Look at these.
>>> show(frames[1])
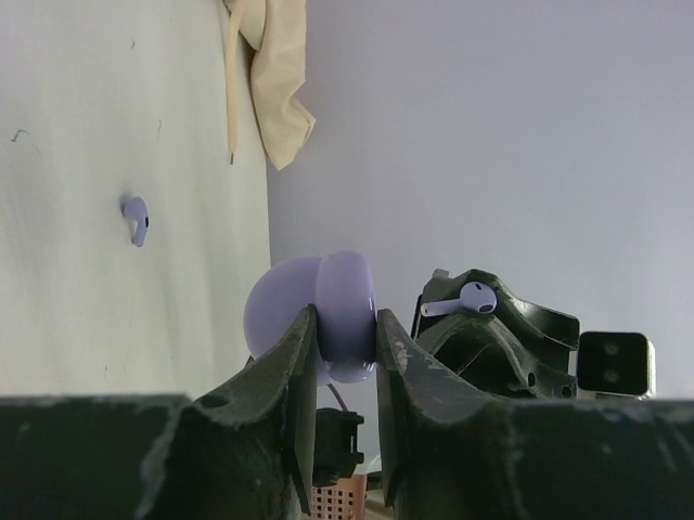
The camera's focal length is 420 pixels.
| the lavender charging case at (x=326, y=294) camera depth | 13.8 cm |
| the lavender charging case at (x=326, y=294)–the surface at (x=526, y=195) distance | 68.7 cm |
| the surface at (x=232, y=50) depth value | 45.5 cm |
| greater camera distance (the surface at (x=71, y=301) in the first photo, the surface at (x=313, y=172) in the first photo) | the surface at (x=313, y=172) in the first photo |
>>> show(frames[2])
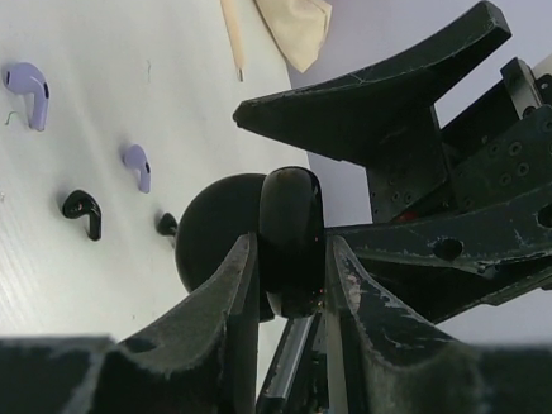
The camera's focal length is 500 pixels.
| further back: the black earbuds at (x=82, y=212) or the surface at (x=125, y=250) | the surface at (x=125, y=250) |
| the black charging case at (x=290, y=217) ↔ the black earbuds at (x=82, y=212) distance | 16.2 cm |
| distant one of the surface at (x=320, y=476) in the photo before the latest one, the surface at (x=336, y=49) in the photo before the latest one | the surface at (x=336, y=49) in the photo before the latest one |
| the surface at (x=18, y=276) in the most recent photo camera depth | 23.0 cm |
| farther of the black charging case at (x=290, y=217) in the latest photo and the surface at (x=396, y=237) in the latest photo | the surface at (x=396, y=237) in the latest photo |
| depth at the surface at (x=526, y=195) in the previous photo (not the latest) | 73.8 cm |
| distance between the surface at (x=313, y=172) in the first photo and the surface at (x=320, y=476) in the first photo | 47.3 cm |
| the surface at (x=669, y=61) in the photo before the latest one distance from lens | 67.3 cm |
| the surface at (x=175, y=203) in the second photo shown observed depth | 36.9 cm |
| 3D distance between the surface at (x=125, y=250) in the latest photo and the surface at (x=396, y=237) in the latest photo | 19.3 cm |
